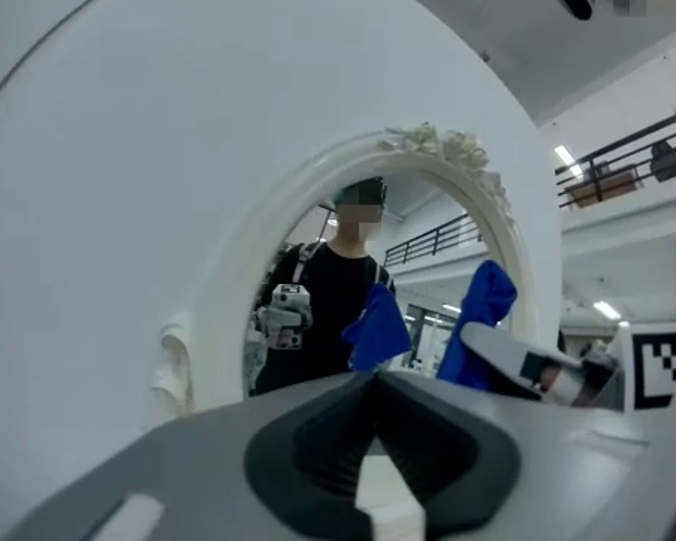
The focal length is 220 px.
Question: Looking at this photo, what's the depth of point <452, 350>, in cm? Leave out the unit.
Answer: 17.8

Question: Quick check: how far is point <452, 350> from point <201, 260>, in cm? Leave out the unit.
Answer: 27.3

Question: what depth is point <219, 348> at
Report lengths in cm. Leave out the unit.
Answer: 23.1

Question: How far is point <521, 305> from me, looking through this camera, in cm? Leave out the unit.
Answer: 35.3

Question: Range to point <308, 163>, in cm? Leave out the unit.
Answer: 27.2

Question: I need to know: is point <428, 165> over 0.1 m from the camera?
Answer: yes

